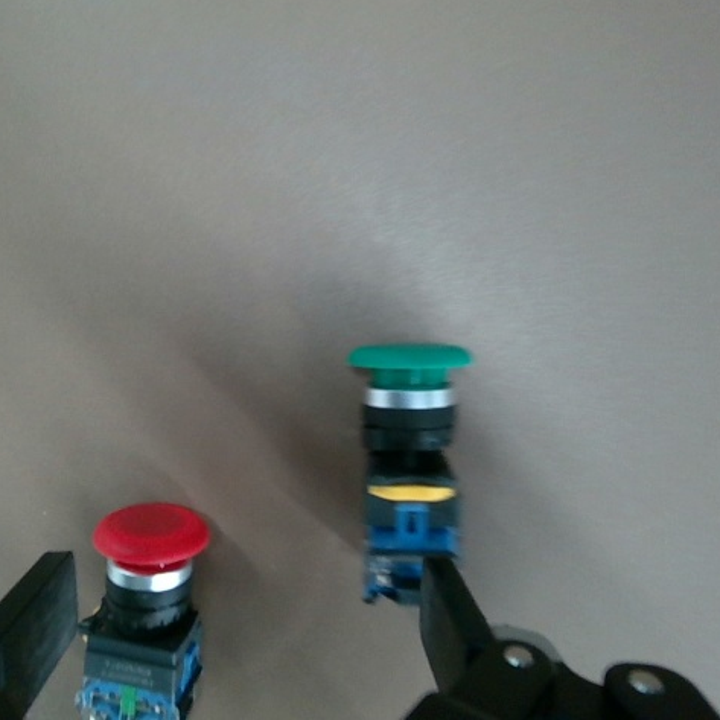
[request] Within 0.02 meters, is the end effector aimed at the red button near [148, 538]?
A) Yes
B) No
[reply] B
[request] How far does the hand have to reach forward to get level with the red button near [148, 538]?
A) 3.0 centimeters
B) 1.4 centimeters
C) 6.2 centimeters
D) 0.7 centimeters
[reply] A
